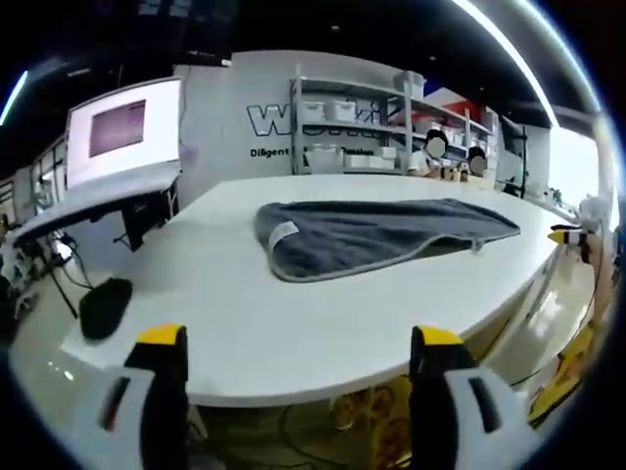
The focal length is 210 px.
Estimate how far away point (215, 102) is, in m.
2.13
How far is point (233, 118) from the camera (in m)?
2.31
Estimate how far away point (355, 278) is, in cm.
23.4
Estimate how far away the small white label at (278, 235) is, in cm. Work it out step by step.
Actual size ≈ 4.8 cm
Opposite edges: (267, 245), (294, 223)
Size in the image = √((294 - 267)² + (245 - 223)²) = 35 px
Distance = focal length · actual size / size in the image = 210 · 4.8 / 35 = 28.8 cm
